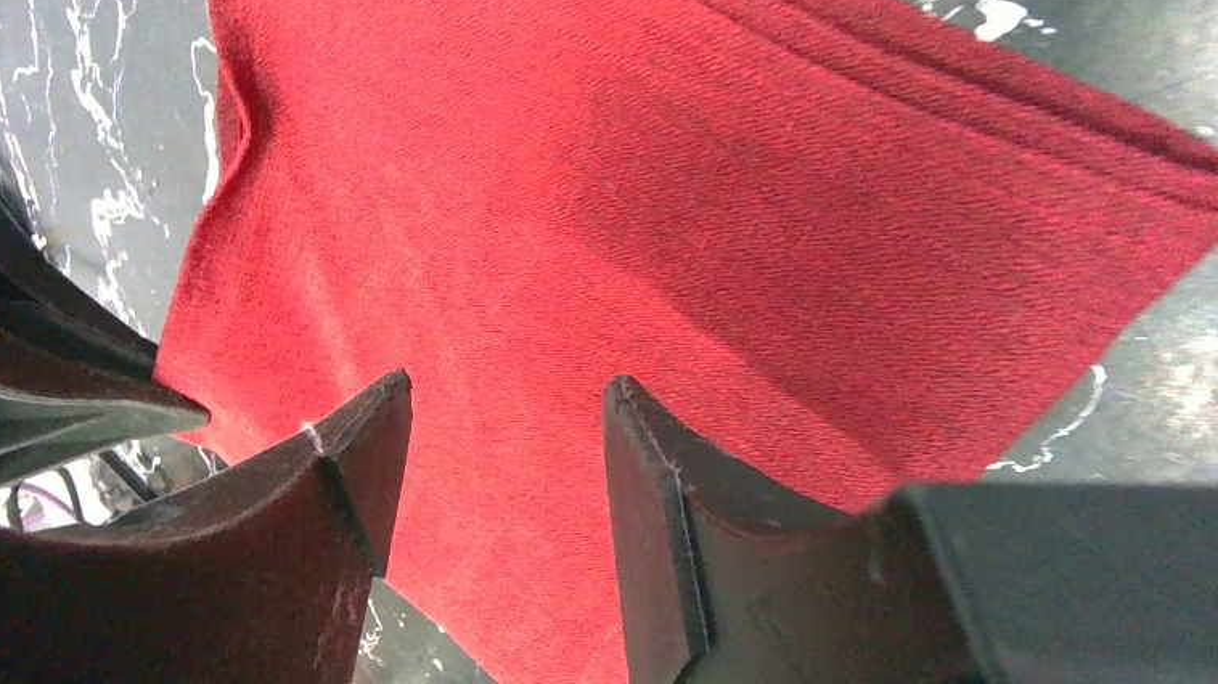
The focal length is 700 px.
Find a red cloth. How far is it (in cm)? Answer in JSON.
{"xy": [614, 153], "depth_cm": 16.9}
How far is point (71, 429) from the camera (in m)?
0.23
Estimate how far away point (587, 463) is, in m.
0.21
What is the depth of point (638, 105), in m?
0.16
